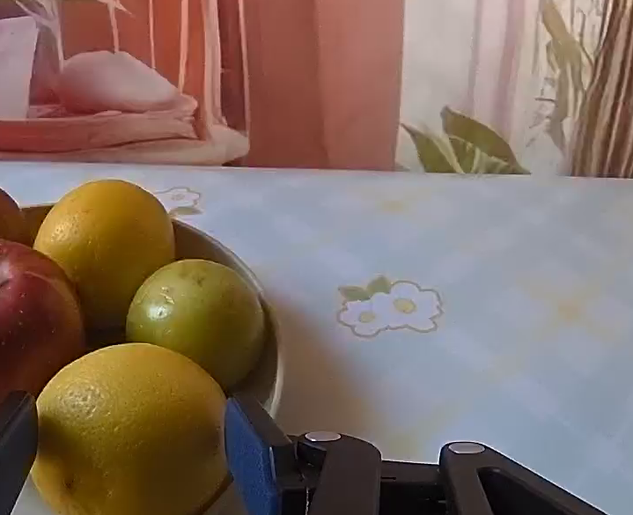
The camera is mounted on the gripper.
Q: distance between the spot at pixel 539,21 and the spot at pixel 370,318 (millimeters)? A rough figure will do. Just the number.

265

Q: distance between the spot at pixel 265,41 and the spot at pixel 408,192 (millimeters)? A rough figure will do. Just the number.

158

Q: distance between the spot at pixel 196,385 and the spot at pixel 585,161 (millimeters)? A rough figure will do. Just the number.

415

